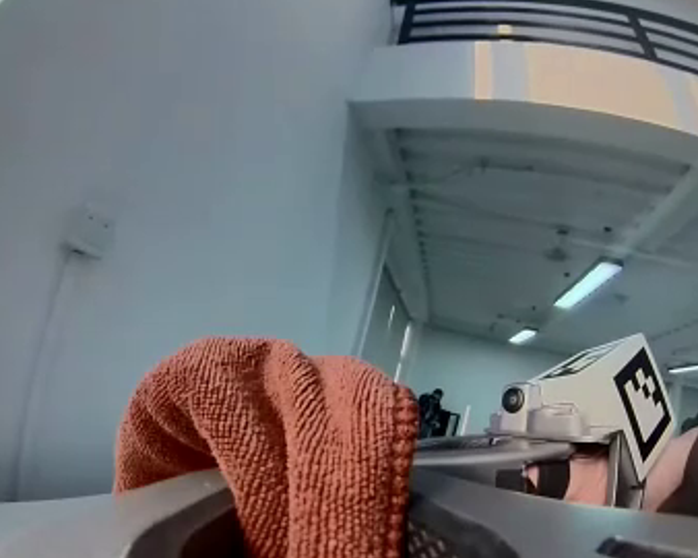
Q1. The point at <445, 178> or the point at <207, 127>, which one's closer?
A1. point at <207, 127>

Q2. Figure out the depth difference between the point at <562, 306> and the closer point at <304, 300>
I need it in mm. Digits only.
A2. 1598

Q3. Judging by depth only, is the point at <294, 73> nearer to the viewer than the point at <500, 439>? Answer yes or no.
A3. no

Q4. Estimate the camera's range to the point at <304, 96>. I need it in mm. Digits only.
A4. 1125

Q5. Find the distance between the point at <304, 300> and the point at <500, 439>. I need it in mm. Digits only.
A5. 1257

